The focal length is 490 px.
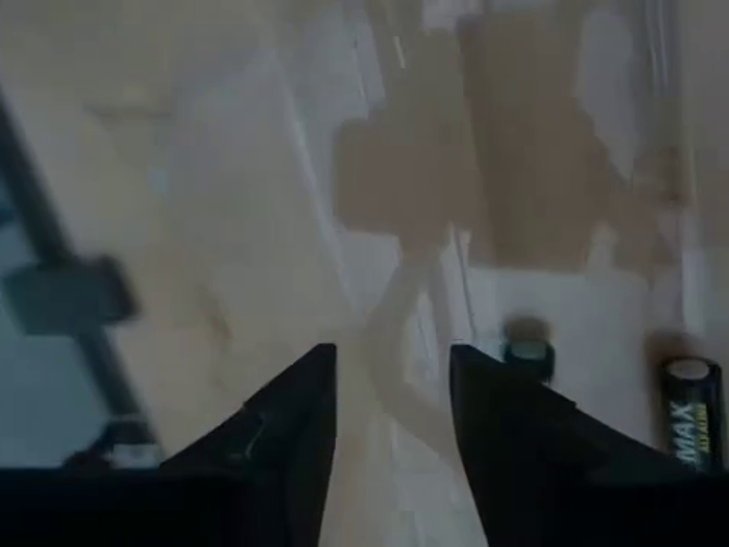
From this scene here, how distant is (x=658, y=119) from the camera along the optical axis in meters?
0.114

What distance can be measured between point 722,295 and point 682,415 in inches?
1.28

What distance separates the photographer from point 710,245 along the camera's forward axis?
0.121 metres

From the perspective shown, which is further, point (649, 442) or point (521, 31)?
point (649, 442)

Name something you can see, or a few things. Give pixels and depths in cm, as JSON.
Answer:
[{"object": "black battery", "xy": [691, 414], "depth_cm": 12.9}]

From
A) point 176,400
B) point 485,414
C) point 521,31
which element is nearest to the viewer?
point 485,414

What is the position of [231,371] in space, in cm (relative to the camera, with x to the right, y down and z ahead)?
(-4.7, 3.5, 17.3)

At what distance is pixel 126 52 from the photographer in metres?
0.141

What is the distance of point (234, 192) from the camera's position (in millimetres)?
148

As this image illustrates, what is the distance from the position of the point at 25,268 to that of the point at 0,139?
0.048 m

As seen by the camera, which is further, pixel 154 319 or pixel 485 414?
pixel 154 319

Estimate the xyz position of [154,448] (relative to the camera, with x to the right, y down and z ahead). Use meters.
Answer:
(-0.087, 0.072, 0.199)

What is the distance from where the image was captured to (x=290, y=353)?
16.4cm

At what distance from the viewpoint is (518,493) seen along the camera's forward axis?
0.074 metres

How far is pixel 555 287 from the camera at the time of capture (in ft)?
0.435

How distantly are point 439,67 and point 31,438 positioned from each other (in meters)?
0.237

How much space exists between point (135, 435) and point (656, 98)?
211 millimetres

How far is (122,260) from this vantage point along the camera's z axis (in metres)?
0.169
